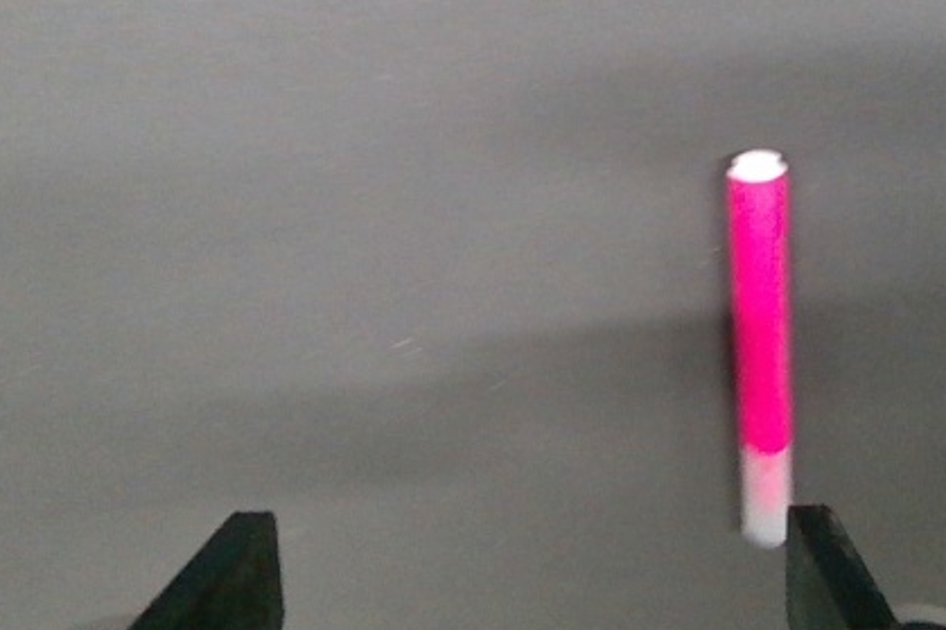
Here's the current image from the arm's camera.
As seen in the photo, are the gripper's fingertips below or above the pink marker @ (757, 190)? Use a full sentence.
In the photo, the gripper's fingertips are below the pink marker @ (757, 190).

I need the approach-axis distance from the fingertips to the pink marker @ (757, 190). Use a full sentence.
Counting only the direction the gripper points, the pink marker @ (757, 190) is ahead of the jaw tips by 9.2 cm.

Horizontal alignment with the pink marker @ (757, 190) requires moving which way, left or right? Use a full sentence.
Relative to my fingers, the pink marker @ (757, 190) is on my right.

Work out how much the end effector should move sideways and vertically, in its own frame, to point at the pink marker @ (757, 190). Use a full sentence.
The alignment correction needed for the pink marker @ (757, 190) in the end effector's frame is 5.7 cm to the right and 6.7 cm up.

